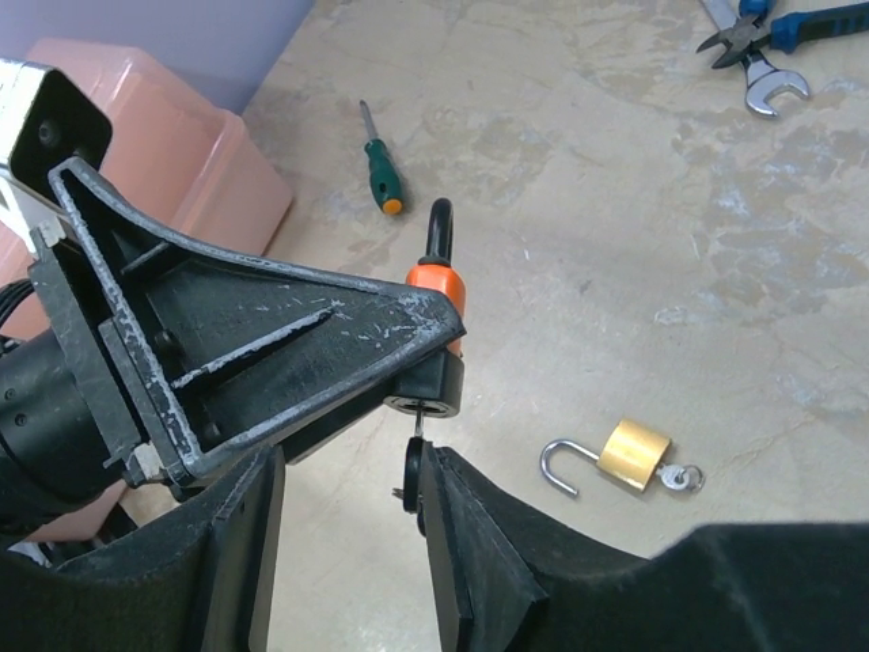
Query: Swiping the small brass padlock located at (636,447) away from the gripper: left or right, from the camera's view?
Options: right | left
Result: right
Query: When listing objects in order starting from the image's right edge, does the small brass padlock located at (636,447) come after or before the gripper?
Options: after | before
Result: before
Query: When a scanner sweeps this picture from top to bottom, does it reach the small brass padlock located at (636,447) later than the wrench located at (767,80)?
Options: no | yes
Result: yes
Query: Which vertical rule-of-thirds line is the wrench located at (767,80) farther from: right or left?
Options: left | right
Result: left
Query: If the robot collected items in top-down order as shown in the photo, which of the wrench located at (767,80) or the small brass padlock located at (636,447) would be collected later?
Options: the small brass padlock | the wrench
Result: the small brass padlock
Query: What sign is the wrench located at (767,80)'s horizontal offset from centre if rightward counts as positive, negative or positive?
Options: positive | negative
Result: positive
